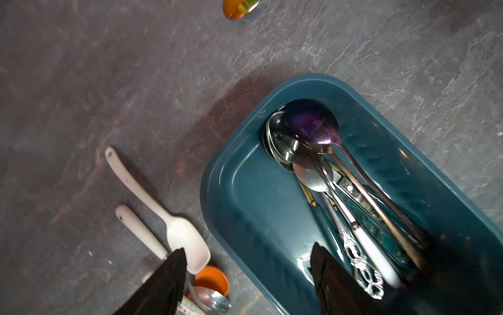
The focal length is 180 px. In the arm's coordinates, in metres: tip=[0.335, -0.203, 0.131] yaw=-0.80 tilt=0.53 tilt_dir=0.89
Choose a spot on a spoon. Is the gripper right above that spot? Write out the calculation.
Spoon: pixel (184, 236)
Where the gripper would land: (256, 208)
Error right in the picture ≈ -0.086 m
Error up in the picture ≈ -0.031 m
Picture right, in the arm's axes = (cos(yaw), sin(yaw)) = (cos(-0.80), sin(-0.80)) = (0.697, -0.717)
Picture up, in the arm's axes = (-sin(yaw), cos(yaw)) = (0.717, 0.697)
Move = error right * picture right + error up * picture up = -0.086 * (0.697, -0.717) + (-0.031) * (0.717, 0.697) = (-0.082, 0.040) m
Target = tip + move = (0.335, -0.203) + (-0.082, 0.040) = (0.253, -0.163) m
Length of the move = sqrt((-0.082)^2 + 0.040^2) = 0.091 m
Lined up (within 0.02 m)? 0.091 >= 0.02, so no
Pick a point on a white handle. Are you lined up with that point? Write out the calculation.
White handle: pixel (116, 164)
Where the gripper would land: (256, 208)
Error right in the picture ≈ -0.172 m
Error up in the picture ≈ 0.050 m
Picture right, in the arm's axes = (cos(yaw), sin(yaw)) = (cos(-0.80), sin(-0.80)) = (0.697, -0.717)
Picture up, in the arm's axes = (-sin(yaw), cos(yaw)) = (0.717, 0.697)
Move = error right * picture right + error up * picture up = -0.172 * (0.697, -0.717) + 0.050 * (0.717, 0.697) = (-0.084, 0.158) m
Target = tip + move = (0.335, -0.203) + (-0.084, 0.158) = (0.251, -0.045) m
Length of the move = sqrt((-0.084)^2 + 0.158^2) = 0.179 m
Lined up (within 0.02 m)? 0.179 >= 0.02, so no
